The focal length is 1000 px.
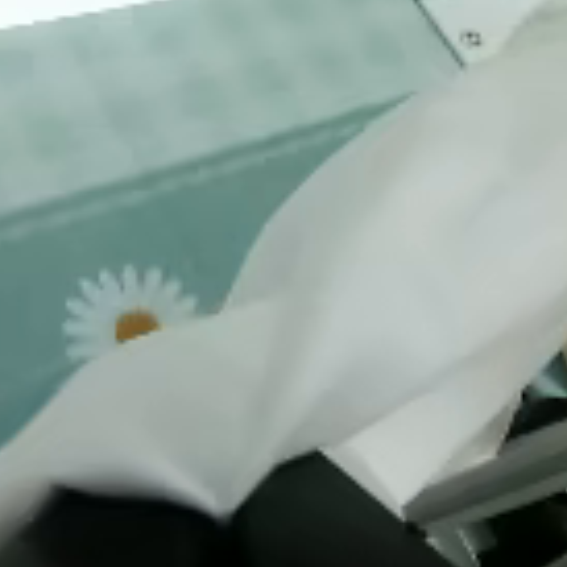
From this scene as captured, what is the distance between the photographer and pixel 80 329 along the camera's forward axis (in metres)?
0.73

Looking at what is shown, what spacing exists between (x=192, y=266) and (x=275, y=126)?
0.18m

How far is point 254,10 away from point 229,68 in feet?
0.28

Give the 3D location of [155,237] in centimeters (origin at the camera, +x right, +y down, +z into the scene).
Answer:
(-10.3, -3.6, 79.2)

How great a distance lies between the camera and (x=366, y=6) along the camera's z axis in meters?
1.03

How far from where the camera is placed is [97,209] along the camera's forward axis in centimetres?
78.2

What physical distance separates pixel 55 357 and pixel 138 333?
6.8 centimetres

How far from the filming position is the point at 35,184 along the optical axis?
2.522 ft

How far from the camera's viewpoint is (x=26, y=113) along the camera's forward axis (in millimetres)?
797

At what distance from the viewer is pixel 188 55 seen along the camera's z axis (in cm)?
89.9

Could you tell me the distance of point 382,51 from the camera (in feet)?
3.30

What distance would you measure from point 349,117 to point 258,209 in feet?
0.51

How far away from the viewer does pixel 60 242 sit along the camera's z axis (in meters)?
0.75

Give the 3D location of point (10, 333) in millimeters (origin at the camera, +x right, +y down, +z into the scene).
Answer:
(-195, 36, 702)

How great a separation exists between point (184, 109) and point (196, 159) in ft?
0.17

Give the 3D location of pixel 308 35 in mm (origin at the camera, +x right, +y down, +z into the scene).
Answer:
(24, -244, 976)

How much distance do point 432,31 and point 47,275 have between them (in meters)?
0.53

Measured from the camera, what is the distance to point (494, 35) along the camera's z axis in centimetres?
108.9
